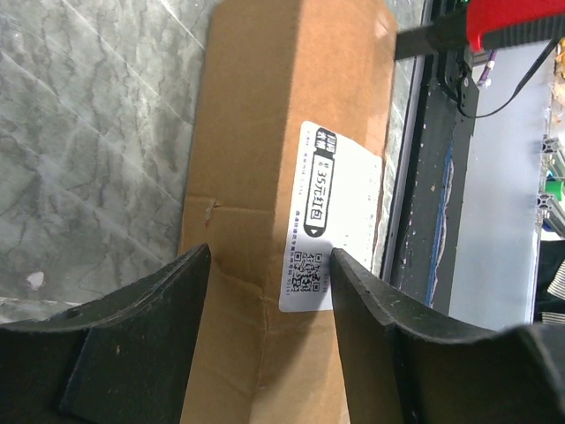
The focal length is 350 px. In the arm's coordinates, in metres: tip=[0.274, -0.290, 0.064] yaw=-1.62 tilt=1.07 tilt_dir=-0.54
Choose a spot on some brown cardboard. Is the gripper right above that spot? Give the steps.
Brown cardboard: at (291, 62)
Spot straight below the gripper: (267, 255)
Offset right in the picture: about -0.004 m
Offset up in the picture: about 0.076 m
Picture right, in the arm's axes = (cos(yaw), sin(yaw)) = (cos(-1.62), sin(-1.62)) = (-0.049, -0.999)
Picture up, in the arm's axes = (-sin(yaw), cos(yaw)) = (0.999, -0.049)
Move = offset right * picture right + offset up * picture up = -0.004 * (-0.049, -0.999) + 0.076 * (0.999, -0.049) = (0.076, 0.000) m
New position = tip + move = (0.274, -0.290) + (0.076, 0.000) = (0.350, -0.290) m
Length of the move = sqrt(0.076^2 + 0.000^2) = 0.076 m
Lined up (within 0.02 m)? 0.076 >= 0.02, so no
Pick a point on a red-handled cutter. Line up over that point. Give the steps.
Red-handled cutter: at (483, 24)
Spot straight below the gripper: (267, 255)
Offset right in the picture: about 0.076 m
Offset up in the picture: about 0.104 m
Picture right, in the arm's axes = (cos(yaw), sin(yaw)) = (cos(-1.62), sin(-1.62)) = (-0.049, -0.999)
Picture up, in the arm's axes = (-sin(yaw), cos(yaw)) = (0.999, -0.049)
Move = offset right * picture right + offset up * picture up = 0.076 * (-0.049, -0.999) + 0.104 * (0.999, -0.049) = (0.100, -0.081) m
New position = tip + move = (0.274, -0.290) + (0.100, -0.081) = (0.374, -0.371) m
Length of the move = sqrt(0.100^2 + (-0.081)^2) = 0.129 m
Lined up before moving (within 0.02 m)? 0.129 >= 0.02, so no
